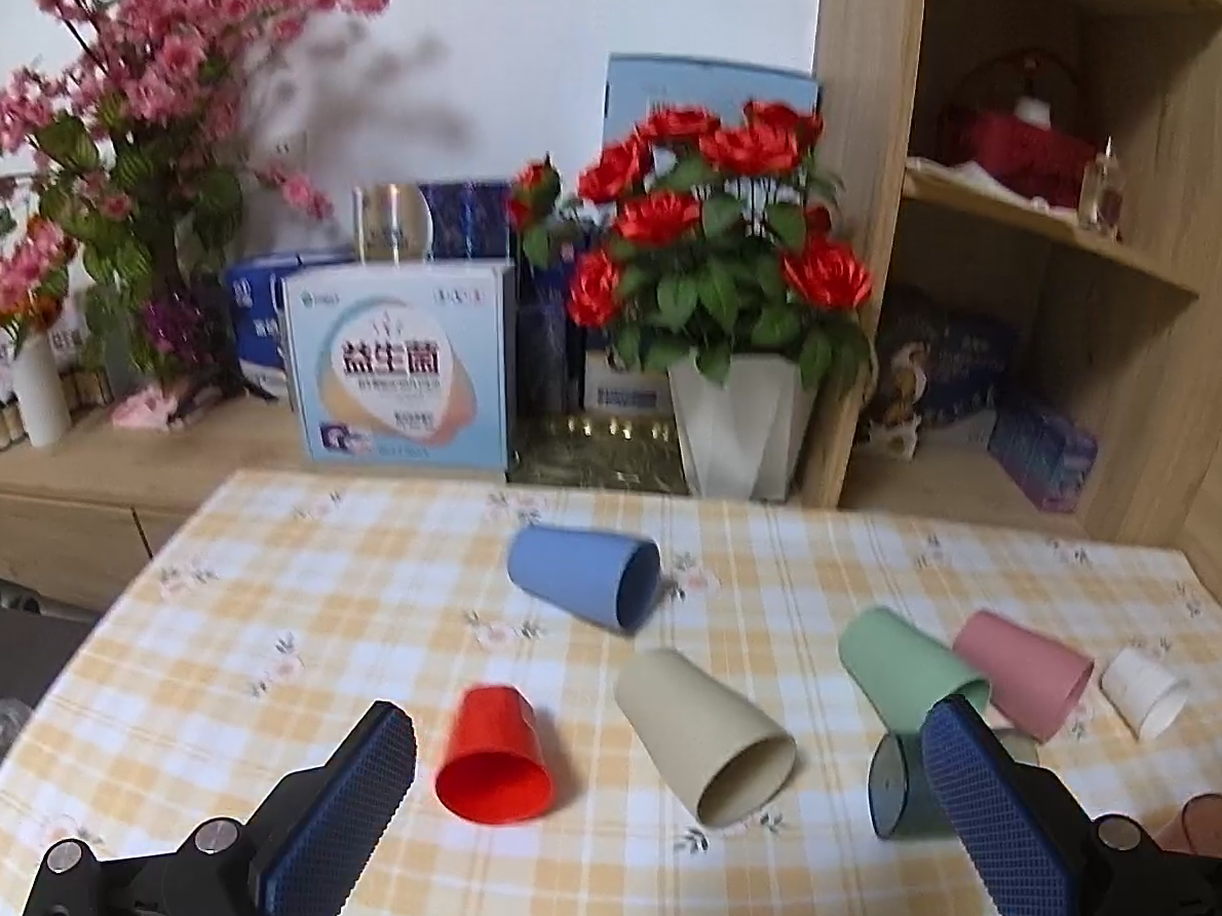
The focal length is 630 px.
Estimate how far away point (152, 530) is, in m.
0.64
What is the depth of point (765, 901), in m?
0.30
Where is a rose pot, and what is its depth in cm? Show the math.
Position in the image: (740, 434)
Edge pixels: (678, 428), (805, 428)
Apparent span = 805 - 678 = 127 px
Physical span: about 13.1 cm
Distance from the camera = focal length * physical span / apparent span = 630 * 13.1 / 127 = 65.0 cm
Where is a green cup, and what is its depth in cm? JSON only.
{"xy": [906, 671], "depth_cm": 38.4}
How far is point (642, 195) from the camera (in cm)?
47.4
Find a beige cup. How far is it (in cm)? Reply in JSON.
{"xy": [723, 759], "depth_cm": 30.4}
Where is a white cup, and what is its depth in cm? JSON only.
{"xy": [1140, 684], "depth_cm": 39.0}
